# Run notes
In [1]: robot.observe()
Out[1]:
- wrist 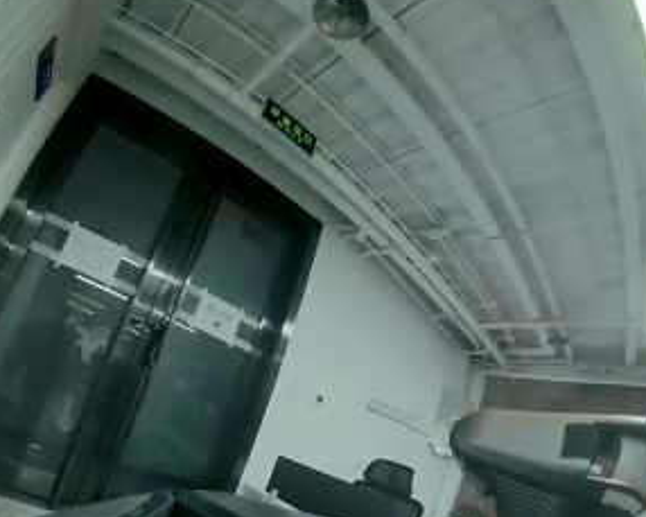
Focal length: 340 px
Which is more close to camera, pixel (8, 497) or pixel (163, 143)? pixel (8, 497)
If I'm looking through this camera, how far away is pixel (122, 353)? 150 centimeters
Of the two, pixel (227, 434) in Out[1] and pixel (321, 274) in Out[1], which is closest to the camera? pixel (227, 434) in Out[1]
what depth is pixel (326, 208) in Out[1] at 272 centimeters
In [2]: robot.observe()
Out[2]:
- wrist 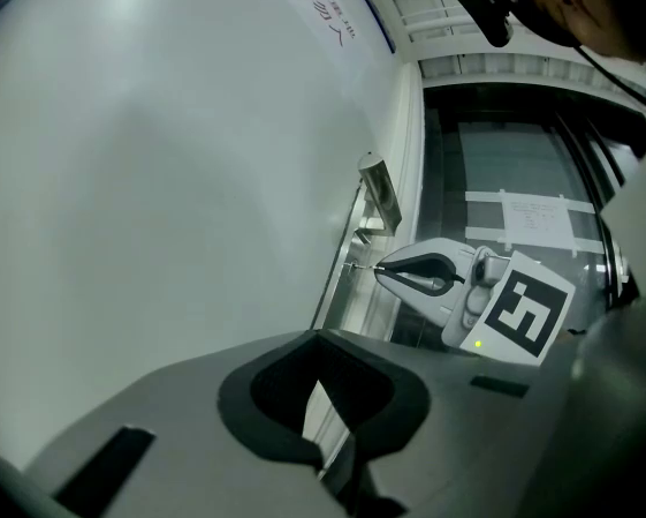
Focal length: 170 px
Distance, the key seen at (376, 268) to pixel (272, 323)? 14 centimeters
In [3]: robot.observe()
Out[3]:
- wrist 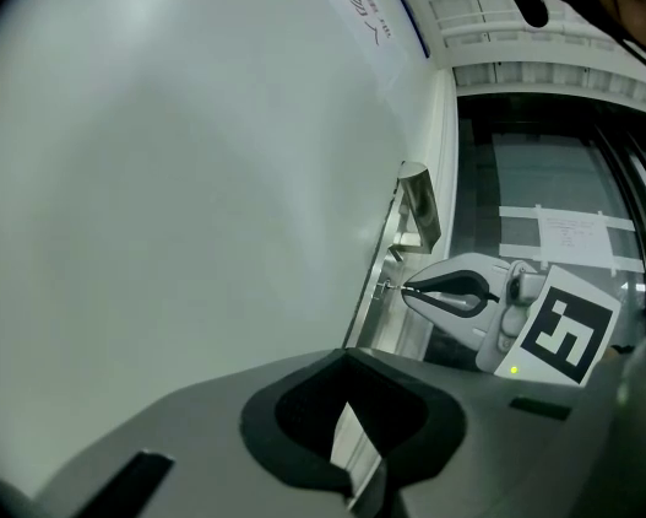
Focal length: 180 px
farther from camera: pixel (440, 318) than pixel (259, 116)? yes
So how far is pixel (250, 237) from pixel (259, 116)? 8 centimeters
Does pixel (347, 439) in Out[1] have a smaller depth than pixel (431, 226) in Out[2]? no
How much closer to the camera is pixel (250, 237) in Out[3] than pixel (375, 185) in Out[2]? 5 centimeters
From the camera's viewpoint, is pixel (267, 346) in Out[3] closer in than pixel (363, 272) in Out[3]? yes
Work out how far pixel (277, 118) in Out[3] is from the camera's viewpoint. 11 centimeters
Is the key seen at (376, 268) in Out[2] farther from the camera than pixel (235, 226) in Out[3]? yes
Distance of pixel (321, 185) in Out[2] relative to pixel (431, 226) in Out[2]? 52 centimeters
